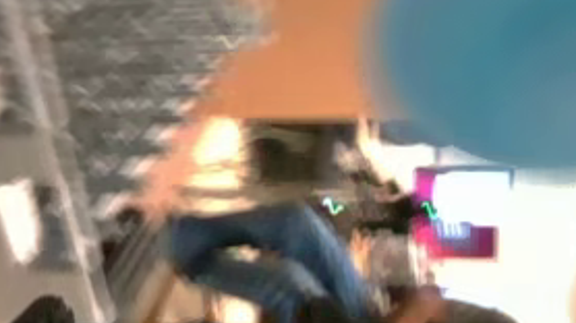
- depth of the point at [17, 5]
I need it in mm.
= 314
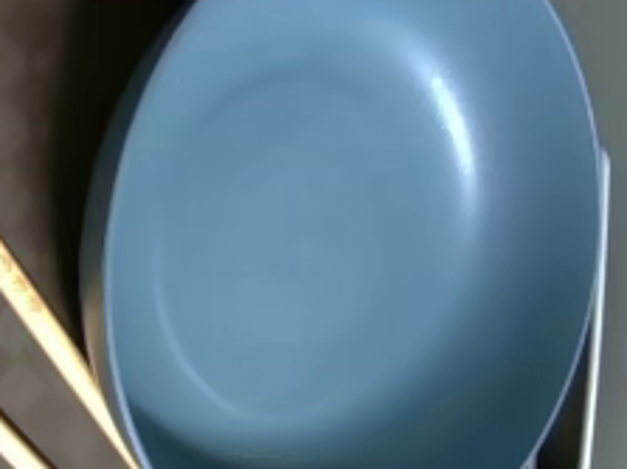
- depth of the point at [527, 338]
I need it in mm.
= 338
